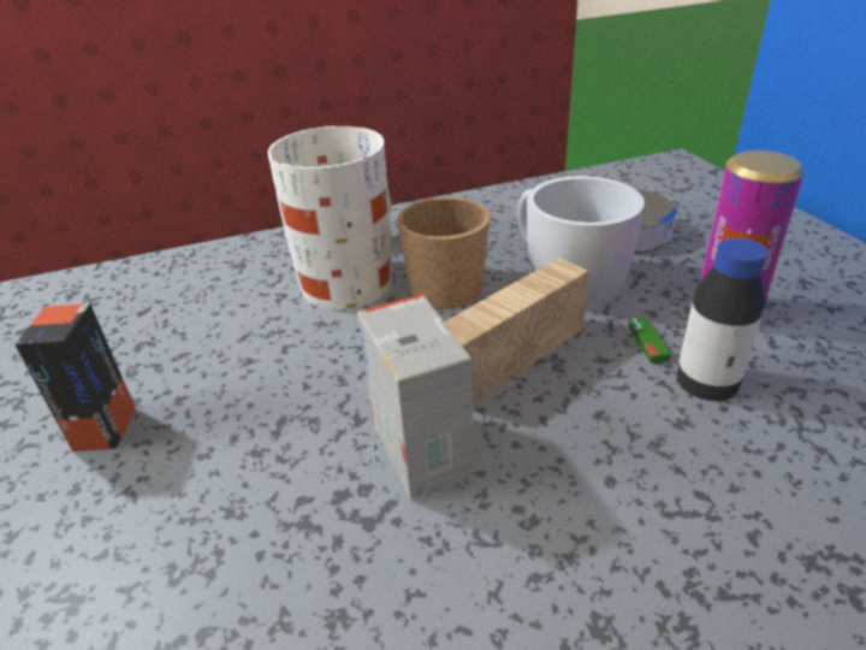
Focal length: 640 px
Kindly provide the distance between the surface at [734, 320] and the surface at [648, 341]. 3.7 in
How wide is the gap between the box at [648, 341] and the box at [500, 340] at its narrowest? 1.5 in
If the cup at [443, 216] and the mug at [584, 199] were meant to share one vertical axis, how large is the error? 4.8 in
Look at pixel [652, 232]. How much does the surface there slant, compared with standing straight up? 1°
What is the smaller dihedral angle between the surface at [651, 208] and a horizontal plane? 0°
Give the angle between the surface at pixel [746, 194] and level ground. 90°
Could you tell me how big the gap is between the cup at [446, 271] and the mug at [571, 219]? 1.3 in
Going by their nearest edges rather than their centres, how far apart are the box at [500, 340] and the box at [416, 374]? 0.6 in
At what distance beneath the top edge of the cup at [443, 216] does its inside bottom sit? 2.6 in
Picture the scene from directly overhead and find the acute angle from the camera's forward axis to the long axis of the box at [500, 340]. 51°
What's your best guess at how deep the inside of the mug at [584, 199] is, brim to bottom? 3.2 in
